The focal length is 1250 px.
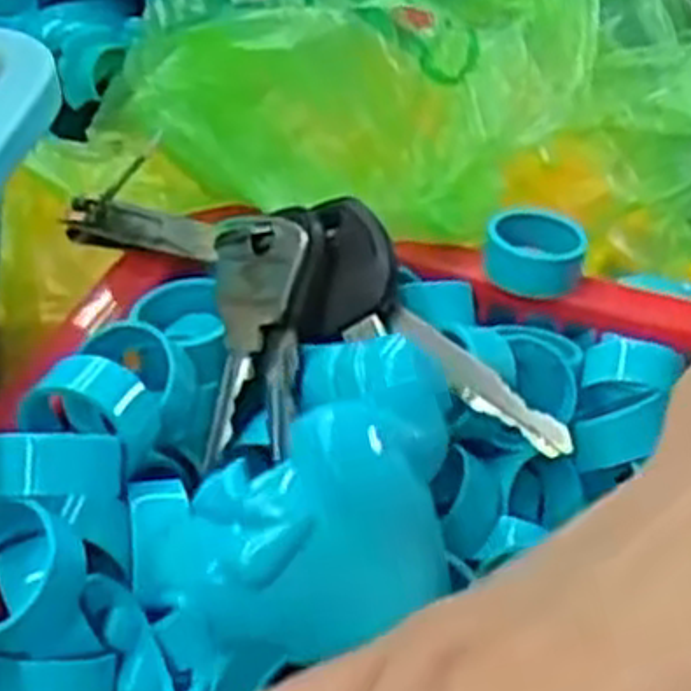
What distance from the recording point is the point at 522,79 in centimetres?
32.2

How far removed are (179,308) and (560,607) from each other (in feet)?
0.429

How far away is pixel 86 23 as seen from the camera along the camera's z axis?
444 mm

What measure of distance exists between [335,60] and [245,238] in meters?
0.059

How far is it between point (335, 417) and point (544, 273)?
93mm

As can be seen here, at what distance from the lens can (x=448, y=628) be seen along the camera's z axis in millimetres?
196

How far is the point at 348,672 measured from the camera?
0.663 ft

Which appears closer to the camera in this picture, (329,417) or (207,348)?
(329,417)

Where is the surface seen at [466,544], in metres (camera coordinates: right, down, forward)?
(0.025, 0.042, 0.263)

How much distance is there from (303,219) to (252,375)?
35mm

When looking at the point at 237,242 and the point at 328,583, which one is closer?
the point at 328,583

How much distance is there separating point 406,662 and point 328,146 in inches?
5.85

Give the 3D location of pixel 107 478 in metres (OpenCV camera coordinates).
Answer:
(-0.044, 0.025, 0.240)

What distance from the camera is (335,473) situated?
0.220 m

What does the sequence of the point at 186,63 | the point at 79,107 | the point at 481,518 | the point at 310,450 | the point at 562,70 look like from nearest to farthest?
the point at 310,450
the point at 481,518
the point at 186,63
the point at 562,70
the point at 79,107

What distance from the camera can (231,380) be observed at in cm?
26.6

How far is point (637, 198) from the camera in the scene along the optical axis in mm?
357

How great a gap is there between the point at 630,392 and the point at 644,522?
82 millimetres

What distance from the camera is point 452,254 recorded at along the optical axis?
1.014ft

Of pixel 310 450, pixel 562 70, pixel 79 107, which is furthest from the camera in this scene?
pixel 79 107

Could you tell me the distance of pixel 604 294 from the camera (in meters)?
0.302

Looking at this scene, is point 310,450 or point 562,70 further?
point 562,70

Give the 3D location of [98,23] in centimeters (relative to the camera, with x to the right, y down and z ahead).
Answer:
(-8.7, -11.4, 44.2)
